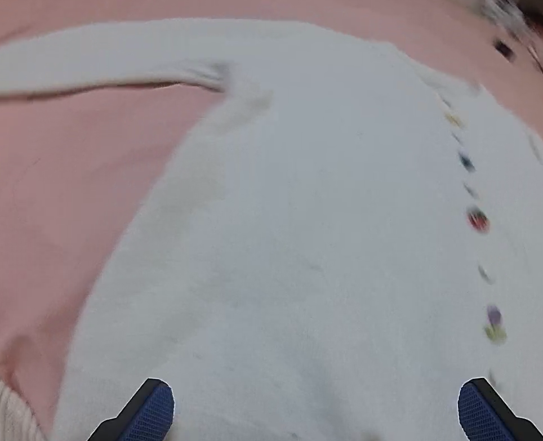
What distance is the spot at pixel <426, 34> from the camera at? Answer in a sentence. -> The spot at pixel <426, 34> has a depth from the camera of 60 centimeters.
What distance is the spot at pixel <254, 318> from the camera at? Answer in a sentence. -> The spot at pixel <254, 318> has a depth from the camera of 17 centimeters.
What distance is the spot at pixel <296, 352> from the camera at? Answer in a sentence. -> The spot at pixel <296, 352> has a depth from the camera of 17 centimeters.
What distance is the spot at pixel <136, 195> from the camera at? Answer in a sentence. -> The spot at pixel <136, 195> has a depth from the camera of 21 centimeters.
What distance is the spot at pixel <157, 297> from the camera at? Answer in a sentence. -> The spot at pixel <157, 297> has a depth from the camera of 17 centimeters.
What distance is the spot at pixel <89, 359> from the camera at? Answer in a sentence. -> The spot at pixel <89, 359> has a depth from the camera of 14 centimeters.
